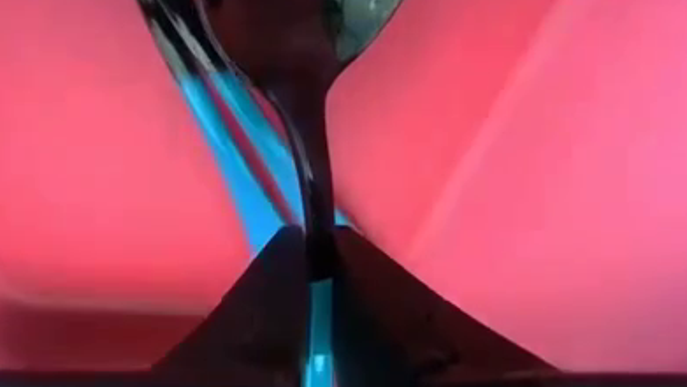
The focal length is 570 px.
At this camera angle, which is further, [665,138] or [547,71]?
[665,138]

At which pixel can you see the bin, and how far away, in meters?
(545,101), 0.125 meters

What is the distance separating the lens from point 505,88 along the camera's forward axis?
121 mm

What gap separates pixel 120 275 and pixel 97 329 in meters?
0.020

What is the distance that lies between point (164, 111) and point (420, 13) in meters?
0.052

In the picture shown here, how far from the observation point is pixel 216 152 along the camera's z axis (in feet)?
0.372

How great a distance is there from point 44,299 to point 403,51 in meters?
0.111

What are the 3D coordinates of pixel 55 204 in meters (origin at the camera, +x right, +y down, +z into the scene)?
(-0.065, 0.003, 0.121)

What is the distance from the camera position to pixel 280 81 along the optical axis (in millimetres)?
98

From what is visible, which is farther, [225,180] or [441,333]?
[225,180]

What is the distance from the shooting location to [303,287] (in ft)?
0.259

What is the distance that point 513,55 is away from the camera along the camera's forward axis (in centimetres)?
11.5

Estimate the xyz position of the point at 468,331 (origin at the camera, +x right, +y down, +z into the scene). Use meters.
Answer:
(0.014, 0.016, 0.068)

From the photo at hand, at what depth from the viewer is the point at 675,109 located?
136mm

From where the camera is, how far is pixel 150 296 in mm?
152

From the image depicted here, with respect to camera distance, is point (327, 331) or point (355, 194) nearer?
point (327, 331)

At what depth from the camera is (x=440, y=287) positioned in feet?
0.576

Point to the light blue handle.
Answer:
(315, 338)

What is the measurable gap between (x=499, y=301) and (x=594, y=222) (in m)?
0.040
